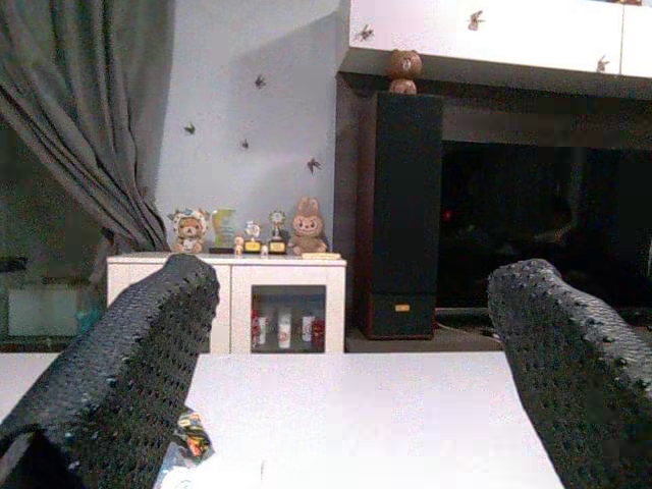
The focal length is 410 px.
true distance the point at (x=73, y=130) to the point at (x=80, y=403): 65 inches.
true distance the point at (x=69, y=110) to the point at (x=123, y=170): 11 inches.
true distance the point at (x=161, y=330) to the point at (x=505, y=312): 3 inches.
